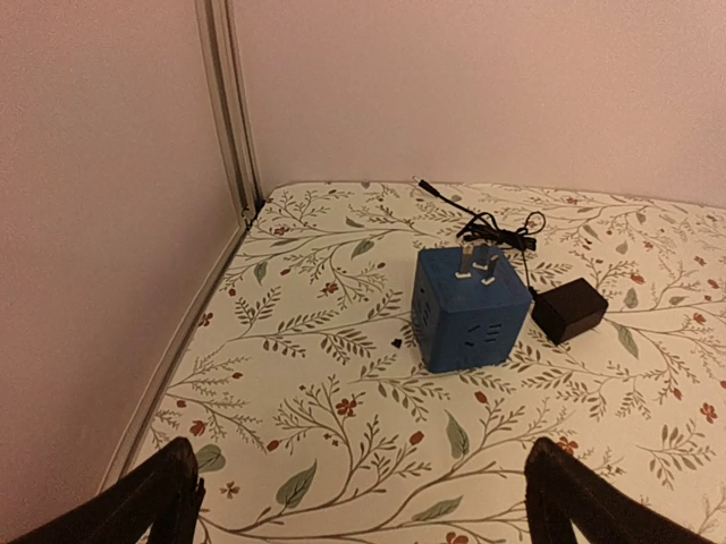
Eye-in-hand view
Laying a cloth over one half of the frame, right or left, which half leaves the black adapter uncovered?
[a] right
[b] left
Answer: b
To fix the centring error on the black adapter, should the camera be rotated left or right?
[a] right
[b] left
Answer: a
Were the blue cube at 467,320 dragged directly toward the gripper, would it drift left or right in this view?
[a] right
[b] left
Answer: b
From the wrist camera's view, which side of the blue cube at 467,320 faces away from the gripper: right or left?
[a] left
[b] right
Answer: b
